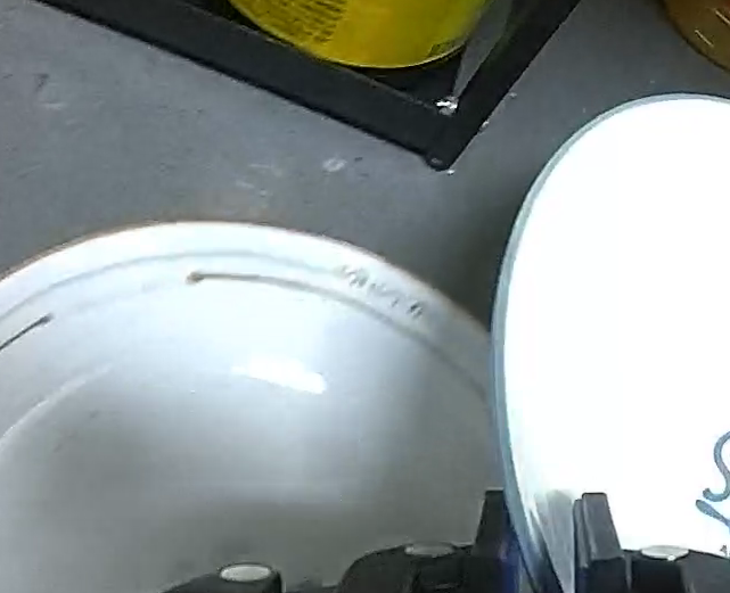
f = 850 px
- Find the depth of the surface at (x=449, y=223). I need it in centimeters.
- 27.0 cm.
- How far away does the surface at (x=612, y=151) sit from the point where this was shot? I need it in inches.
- The surface at (x=612, y=151) sits about 7.2 in away.
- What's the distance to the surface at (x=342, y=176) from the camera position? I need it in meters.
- About 0.264 m.
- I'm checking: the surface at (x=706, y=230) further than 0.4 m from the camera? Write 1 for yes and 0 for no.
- 0
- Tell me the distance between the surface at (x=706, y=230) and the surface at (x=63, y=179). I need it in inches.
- I get 6.9 in.
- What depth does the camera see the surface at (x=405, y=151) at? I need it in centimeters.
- 27.6 cm, roughly.
